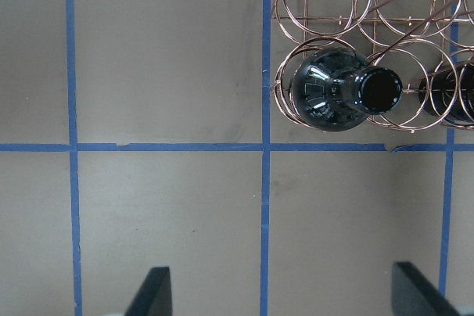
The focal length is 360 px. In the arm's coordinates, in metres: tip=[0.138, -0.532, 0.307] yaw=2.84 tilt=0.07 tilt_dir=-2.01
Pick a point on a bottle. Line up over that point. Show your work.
Bottle: at (336, 89)
Spot straight below the gripper: (260, 178)
Gap right in the image ≈ 0.052 m
Gap up in the image ≈ 0.093 m
Image right, in the arm's axes = (cos(yaw), sin(yaw)) = (cos(2.84), sin(2.84)) = (-0.955, 0.297)
Image up, in the arm's axes = (-sin(yaw), cos(yaw)) = (-0.297, -0.955)
Move = gap right * image right + gap up * image up = 0.052 * (-0.955, 0.297) + 0.093 * (-0.297, -0.955) = (-0.077, -0.073) m
Goal = tip + move = (0.138, -0.532) + (-0.077, -0.073) = (0.061, -0.605) m
Distance to move = sqrt((-0.077)^2 + (-0.073)^2) = 0.106 m
Lined up before the move (within 0.02 m)? 0.106 >= 0.02, so no
